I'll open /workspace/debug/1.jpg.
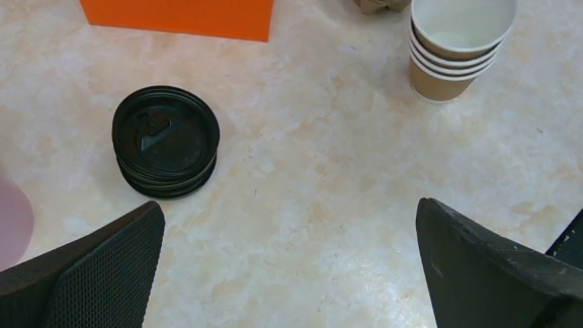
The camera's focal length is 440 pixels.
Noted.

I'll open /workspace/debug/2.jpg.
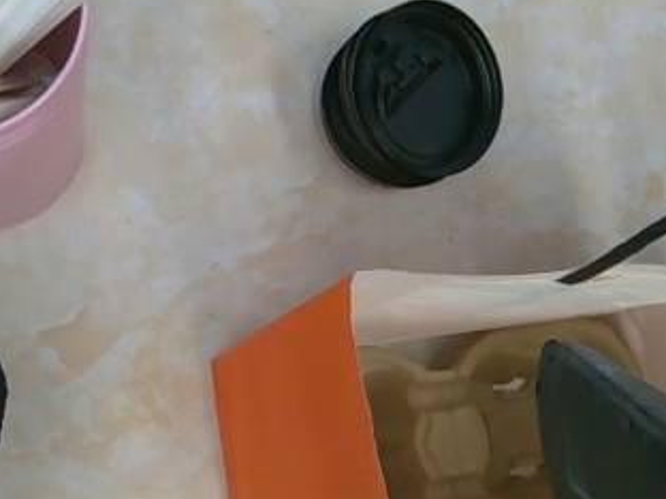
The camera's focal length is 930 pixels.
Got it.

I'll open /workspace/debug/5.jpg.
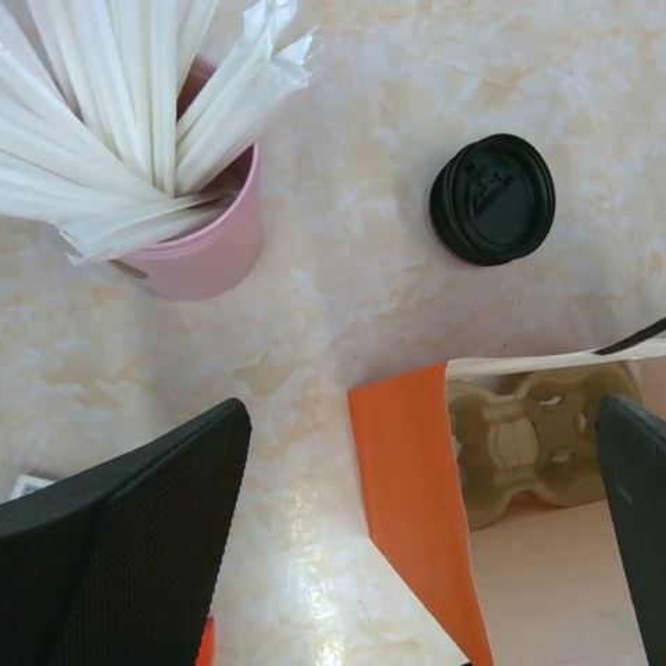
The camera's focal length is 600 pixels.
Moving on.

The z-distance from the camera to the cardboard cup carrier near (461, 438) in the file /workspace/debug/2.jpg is 45.4 centimetres.
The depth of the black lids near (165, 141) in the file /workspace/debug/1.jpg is 39.4 centimetres.
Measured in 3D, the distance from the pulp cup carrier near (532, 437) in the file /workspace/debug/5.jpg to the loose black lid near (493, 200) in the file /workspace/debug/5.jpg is 18.3 centimetres.
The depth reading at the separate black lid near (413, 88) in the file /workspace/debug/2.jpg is 48.8 centimetres.
